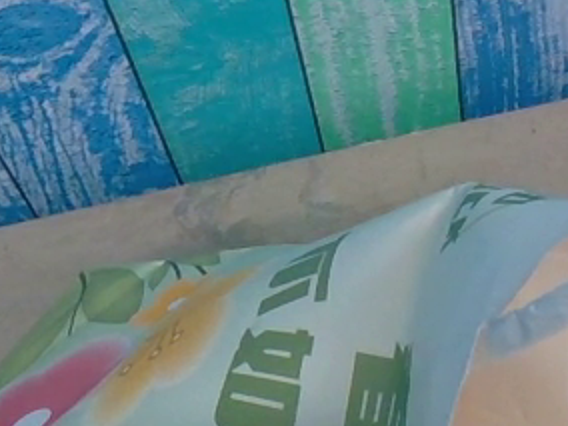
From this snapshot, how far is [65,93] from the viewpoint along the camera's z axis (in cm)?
48.1

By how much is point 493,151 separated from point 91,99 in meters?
0.241

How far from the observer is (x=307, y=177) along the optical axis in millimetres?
488

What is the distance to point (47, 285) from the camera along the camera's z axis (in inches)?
18.55

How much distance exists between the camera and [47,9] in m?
0.446

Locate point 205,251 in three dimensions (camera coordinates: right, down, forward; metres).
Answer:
(-0.044, 0.022, 0.463)

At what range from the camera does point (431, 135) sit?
1.609 ft

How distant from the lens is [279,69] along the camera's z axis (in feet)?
1.577

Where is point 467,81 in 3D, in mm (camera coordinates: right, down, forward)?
(117, -85, 494)

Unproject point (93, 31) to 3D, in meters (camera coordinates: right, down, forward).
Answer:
(-0.103, -0.100, 0.457)

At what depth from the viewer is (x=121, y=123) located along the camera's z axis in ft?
1.630

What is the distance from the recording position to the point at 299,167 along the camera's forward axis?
496mm

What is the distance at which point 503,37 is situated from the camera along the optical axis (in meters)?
0.475

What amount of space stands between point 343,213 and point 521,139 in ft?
0.396
